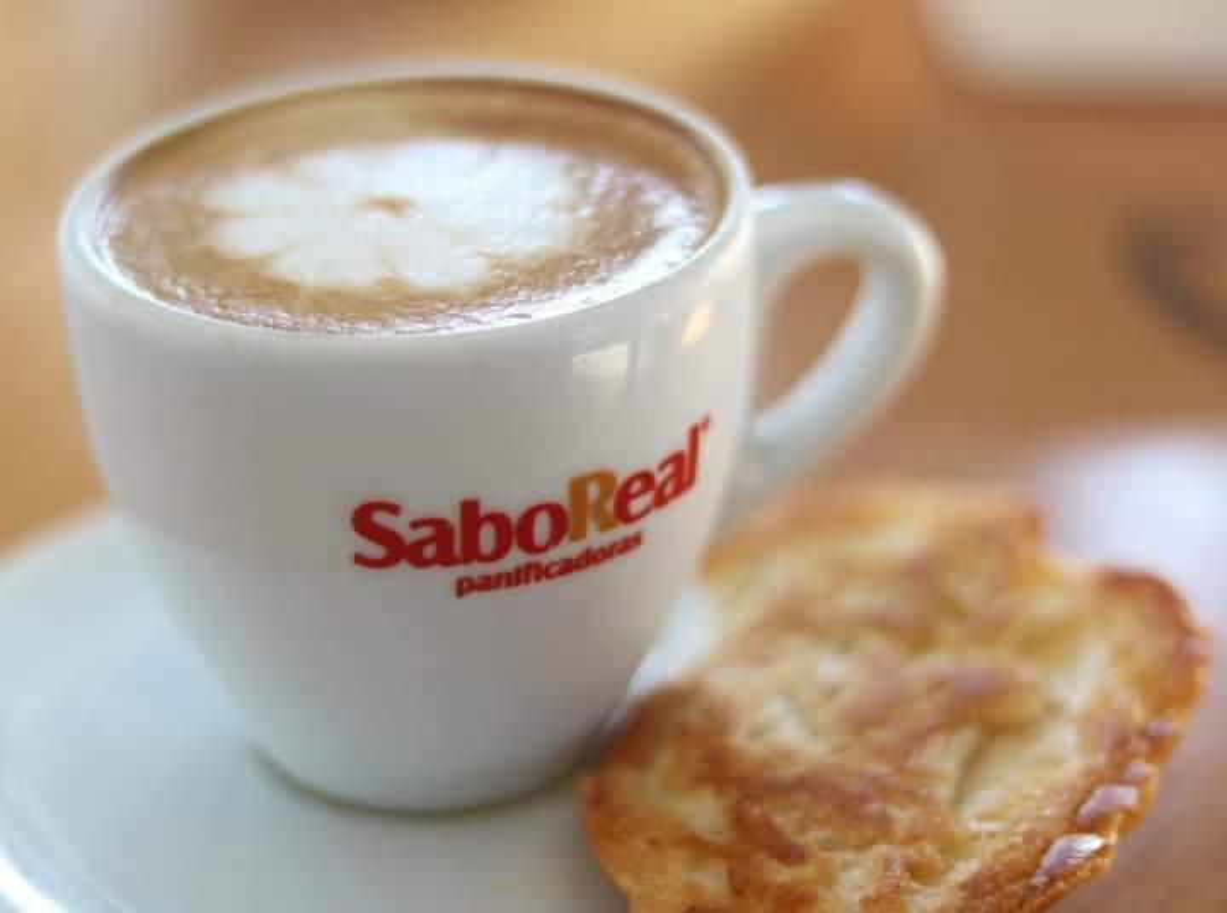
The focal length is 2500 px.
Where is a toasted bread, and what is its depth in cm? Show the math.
Pixel: (898, 719)
Edge pixels: (587, 806), (1200, 632)
Apparent size = √((1200 - 587)² + (806 - 632)²) = 637 px
Physical size ≈ 7.7 cm
Depth = focal length × physical size / apparent size = 2500 × 7.7 / 637 = 30.2 cm
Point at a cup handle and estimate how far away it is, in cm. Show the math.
Pixel: (861, 336)
Edge pixels: (735, 516), (875, 189)
Apparent size = √((875 - 735)² + (516 - 189)²) = 356 px
Physical size ≈ 4.7 cm
Depth = focal length × physical size / apparent size = 2500 × 4.7 / 356 = 33.0 cm
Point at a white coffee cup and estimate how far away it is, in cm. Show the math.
Pixel: (455, 453)
Edge pixels: (162, 590), (933, 317)
Apparent size = √((933 - 162)² + (590 - 317)²) = 818 px
Physical size ≈ 9.3 cm
Depth = focal length × physical size / apparent size = 2500 × 9.3 / 818 = 28.4 cm
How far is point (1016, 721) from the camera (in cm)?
30.3
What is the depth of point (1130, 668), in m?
0.304
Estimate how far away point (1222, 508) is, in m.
0.361
